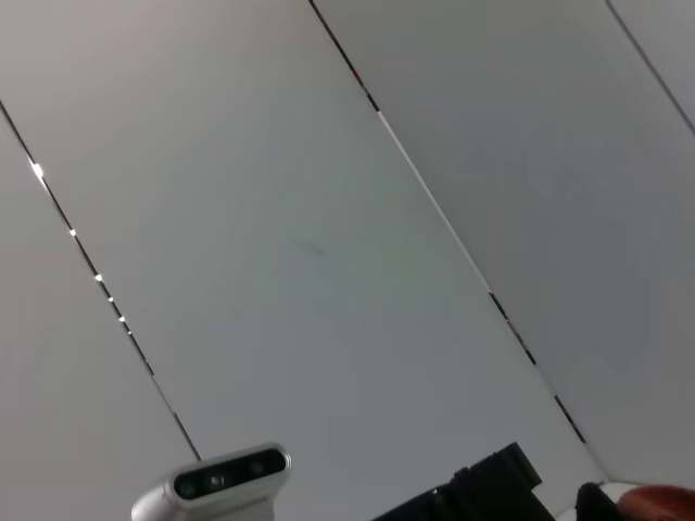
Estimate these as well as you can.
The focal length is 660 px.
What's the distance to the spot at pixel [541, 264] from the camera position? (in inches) around 27.8 inches
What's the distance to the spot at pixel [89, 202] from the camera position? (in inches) around 30.1 inches
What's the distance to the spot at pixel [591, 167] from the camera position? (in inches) around 22.4 inches
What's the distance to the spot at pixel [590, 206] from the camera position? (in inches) around 23.4 inches
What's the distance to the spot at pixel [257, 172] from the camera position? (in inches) around 31.7 inches
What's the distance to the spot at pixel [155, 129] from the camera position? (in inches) around 31.1 inches
